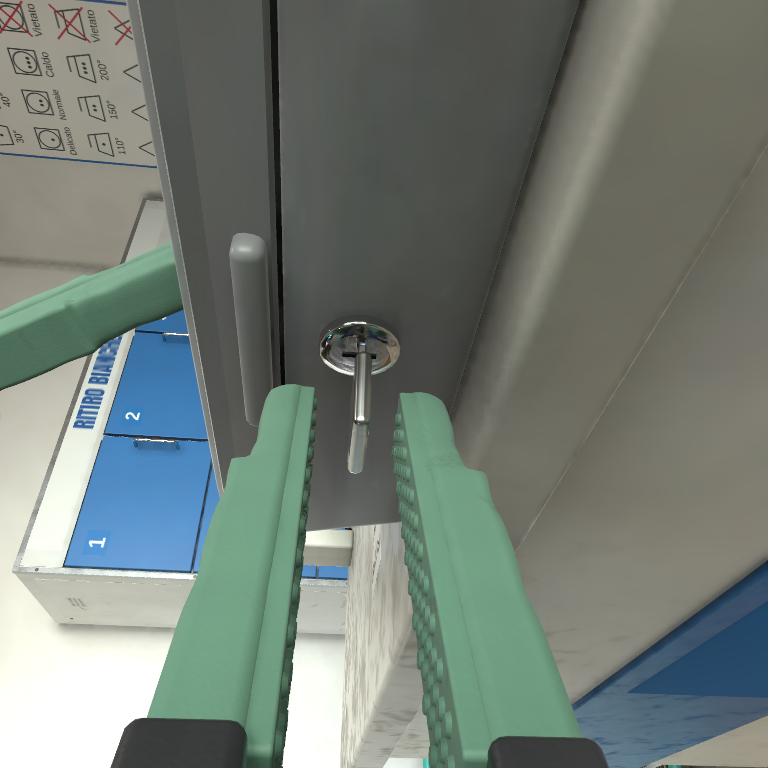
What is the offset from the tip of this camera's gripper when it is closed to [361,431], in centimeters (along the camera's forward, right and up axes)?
(-1.2, 0.2, -0.2)

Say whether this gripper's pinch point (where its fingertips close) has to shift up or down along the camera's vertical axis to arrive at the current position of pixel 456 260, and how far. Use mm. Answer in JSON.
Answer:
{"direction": "up", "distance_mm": 39}

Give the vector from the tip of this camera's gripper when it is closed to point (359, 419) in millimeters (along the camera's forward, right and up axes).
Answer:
(-13, 2, 1)

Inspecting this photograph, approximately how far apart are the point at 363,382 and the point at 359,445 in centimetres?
1.5

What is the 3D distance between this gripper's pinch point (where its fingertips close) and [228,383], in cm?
5.1

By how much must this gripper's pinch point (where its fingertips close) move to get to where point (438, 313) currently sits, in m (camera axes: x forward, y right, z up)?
(0.012, 0.021, 0.027)

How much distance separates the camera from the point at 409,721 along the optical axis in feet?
1.49

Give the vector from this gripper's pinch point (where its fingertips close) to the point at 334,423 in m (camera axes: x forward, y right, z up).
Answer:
(0.048, -0.008, -0.004)

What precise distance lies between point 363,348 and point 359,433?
2.9 cm

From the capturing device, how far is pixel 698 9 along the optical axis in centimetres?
9.4

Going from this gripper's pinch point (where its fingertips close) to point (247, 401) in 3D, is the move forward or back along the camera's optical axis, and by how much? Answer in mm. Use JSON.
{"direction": "forward", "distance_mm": 26}

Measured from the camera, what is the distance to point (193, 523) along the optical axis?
1.86 metres

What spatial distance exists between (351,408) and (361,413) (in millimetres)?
15

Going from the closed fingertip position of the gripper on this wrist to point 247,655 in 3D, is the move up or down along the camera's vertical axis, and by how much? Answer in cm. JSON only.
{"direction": "down", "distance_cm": 2.4}

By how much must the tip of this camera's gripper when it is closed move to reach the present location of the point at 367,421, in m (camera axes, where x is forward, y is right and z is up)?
(-0.013, 0.003, 0.000)

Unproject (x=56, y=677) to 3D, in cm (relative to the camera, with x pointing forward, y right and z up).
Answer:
(199.1, -95.4, -85.5)

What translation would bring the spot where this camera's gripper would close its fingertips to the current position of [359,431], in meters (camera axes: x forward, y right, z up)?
(-0.011, 0.002, -0.002)

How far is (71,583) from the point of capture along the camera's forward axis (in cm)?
181.0

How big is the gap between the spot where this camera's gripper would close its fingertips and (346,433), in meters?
0.05

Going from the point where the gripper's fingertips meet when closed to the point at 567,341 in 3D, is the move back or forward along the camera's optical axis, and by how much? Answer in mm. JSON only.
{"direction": "back", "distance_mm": 19}
